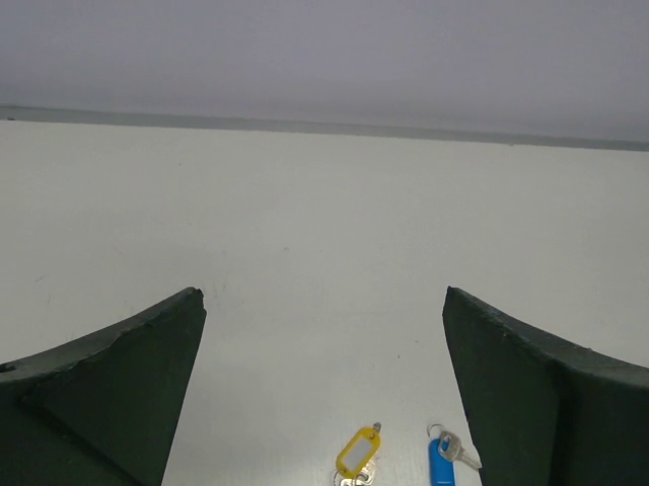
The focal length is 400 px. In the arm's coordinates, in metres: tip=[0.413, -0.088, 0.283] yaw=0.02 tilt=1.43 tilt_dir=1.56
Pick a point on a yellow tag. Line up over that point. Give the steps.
Yellow tag: at (363, 444)
Spot straight below the gripper: (276, 409)
Gap right in the picture ≈ 0.081 m
Gap up in the picture ≈ -0.029 m
Picture right, in the arm's axes = (cos(yaw), sin(yaw)) = (cos(0.02), sin(0.02)) = (1.000, 0.020)
Picture up, in the arm's axes = (-sin(yaw), cos(yaw)) = (-0.020, 1.000)
Move = gap right × picture right + gap up × picture up = 0.081 × (1.000, 0.020) + (-0.029) × (-0.020, 1.000) = (0.082, -0.027) m
New position = tip + move = (0.413, -0.088) + (0.082, -0.027) = (0.495, -0.115) m
Length of the move = √(0.082² + (-0.027)²) = 0.086 m
Lined up already (within 0.02 m)? 0.086 ≥ 0.02, so no
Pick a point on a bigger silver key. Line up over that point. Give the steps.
Bigger silver key: at (453, 453)
Spot straight below the gripper: (276, 409)
Gap right in the picture ≈ 0.169 m
Gap up in the picture ≈ -0.033 m
Picture right, in the arm's axes = (cos(yaw), sin(yaw)) = (cos(0.02), sin(0.02)) = (1.000, 0.020)
Picture up, in the arm's axes = (-sin(yaw), cos(yaw)) = (-0.020, 1.000)
Move = gap right × picture right + gap up × picture up = 0.169 × (1.000, 0.020) + (-0.033) × (-0.020, 1.000) = (0.170, -0.030) m
New position = tip + move = (0.413, -0.088) + (0.170, -0.030) = (0.583, -0.118) m
Length of the move = √(0.170² + (-0.030)²) = 0.173 m
Lined up already (within 0.02 m)? 0.173 ≥ 0.02, so no
